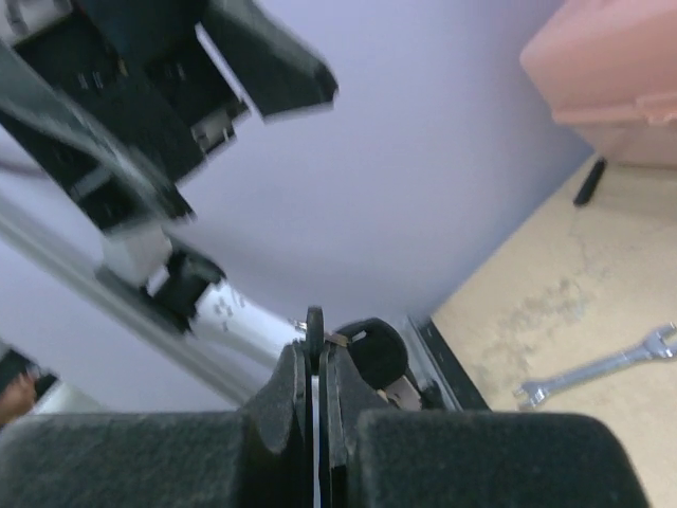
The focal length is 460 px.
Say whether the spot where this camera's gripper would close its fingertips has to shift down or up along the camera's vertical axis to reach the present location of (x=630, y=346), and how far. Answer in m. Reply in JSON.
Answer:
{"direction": "down", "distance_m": 0.061}

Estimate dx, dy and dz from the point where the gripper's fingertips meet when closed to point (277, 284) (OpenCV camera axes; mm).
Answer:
(-96, 23, 622)

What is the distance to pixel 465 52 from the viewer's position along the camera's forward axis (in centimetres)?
68.8

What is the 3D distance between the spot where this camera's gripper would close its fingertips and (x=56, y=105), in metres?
0.12

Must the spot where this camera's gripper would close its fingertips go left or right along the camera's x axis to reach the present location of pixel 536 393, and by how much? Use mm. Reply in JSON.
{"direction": "right", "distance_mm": 217}

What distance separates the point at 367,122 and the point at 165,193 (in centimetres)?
59.9

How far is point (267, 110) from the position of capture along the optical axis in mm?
205

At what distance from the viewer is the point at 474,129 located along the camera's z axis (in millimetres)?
721

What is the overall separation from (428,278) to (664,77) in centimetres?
43.3

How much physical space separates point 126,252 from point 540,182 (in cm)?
62.5

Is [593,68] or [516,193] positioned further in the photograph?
[516,193]

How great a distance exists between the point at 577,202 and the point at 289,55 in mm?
608

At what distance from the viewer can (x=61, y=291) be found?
2.714 feet

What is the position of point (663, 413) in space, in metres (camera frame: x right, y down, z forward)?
(0.268, 0.131, 0.381)

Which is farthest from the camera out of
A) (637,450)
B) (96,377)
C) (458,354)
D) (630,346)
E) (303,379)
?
(96,377)

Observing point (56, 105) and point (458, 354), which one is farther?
point (458, 354)

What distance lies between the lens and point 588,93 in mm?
541

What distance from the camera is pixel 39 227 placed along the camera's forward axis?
2.362 ft

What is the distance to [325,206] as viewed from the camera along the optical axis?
2.421 ft

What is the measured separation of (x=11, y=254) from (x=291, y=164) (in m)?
0.54

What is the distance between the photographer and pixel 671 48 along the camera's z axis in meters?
0.41

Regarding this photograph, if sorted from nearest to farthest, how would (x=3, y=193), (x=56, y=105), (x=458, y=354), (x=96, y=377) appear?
(x=56, y=105) < (x=458, y=354) < (x=3, y=193) < (x=96, y=377)

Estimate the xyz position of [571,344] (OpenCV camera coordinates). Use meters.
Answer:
(0.253, 0.099, 0.503)

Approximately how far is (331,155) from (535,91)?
0.33 m

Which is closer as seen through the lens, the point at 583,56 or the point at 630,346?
the point at 630,346

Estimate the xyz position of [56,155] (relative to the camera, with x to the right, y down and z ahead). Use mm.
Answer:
(-114, -40, 181)

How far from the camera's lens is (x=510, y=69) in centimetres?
70.0
